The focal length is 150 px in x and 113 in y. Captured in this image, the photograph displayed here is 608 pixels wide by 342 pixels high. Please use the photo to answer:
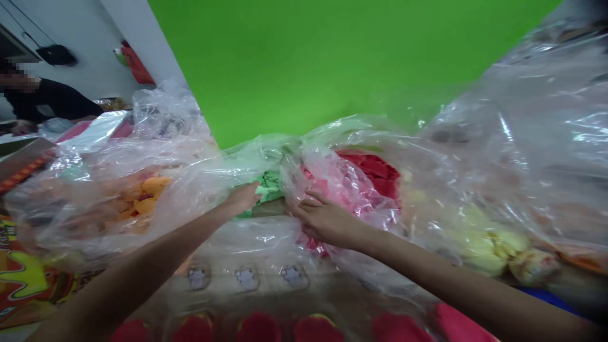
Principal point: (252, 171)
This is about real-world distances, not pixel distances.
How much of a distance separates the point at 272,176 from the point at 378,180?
254mm

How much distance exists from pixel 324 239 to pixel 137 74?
1.825m

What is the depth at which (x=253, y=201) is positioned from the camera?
325mm

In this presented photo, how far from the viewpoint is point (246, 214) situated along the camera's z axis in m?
0.387

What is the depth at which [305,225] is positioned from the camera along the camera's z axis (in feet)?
0.812

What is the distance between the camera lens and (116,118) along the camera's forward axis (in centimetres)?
63.8

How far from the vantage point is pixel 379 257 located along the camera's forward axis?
0.573 feet

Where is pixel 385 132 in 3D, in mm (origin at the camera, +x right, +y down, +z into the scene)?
(257, -100, 287)

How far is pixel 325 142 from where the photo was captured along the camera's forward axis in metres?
0.285

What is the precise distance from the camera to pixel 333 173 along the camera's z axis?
28.7cm

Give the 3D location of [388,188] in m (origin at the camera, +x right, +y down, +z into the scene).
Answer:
(0.310, 0.054, 0.339)

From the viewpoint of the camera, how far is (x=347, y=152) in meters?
0.431

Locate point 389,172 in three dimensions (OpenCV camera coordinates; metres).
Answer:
(0.344, 0.005, 0.375)

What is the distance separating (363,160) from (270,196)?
0.287 metres

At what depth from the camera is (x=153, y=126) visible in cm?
60.5
